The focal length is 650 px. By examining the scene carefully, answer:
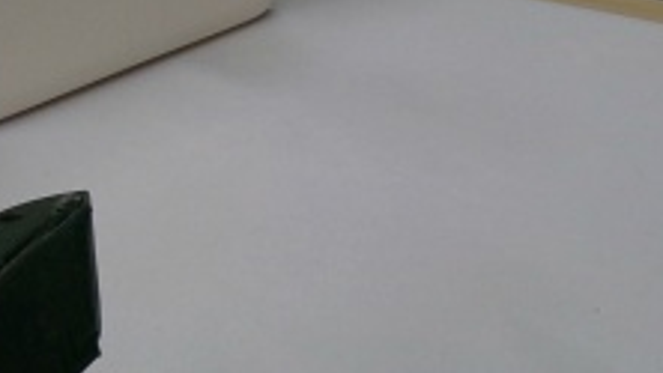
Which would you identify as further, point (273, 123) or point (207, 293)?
point (273, 123)

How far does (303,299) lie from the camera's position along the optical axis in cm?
23.5

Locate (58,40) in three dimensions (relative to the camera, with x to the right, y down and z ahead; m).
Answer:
(-0.160, -0.086, 0.380)

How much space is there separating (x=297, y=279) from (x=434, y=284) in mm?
51

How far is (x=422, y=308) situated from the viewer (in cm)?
22.5

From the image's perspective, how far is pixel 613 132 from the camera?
0.996 ft

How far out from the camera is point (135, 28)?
41.0 cm

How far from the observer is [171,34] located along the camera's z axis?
430 mm

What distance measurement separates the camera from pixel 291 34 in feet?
1.485

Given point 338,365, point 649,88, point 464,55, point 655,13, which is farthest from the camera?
point 655,13

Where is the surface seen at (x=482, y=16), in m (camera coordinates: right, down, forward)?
(0.105, -0.118, 0.443)

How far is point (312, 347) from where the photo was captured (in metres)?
0.216

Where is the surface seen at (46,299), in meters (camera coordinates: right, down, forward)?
(-0.033, 0.013, 0.076)

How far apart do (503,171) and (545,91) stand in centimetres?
8.3

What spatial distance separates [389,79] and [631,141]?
141 mm

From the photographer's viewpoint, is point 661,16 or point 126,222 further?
point 661,16

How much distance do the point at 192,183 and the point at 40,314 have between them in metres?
0.236

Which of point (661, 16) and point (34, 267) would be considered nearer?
point (34, 267)

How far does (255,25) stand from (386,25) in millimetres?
98

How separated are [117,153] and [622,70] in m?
0.279

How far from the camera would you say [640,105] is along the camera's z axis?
1.056ft

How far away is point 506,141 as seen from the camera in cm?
30.7

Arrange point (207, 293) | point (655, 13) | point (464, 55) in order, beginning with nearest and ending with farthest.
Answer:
1. point (207, 293)
2. point (464, 55)
3. point (655, 13)
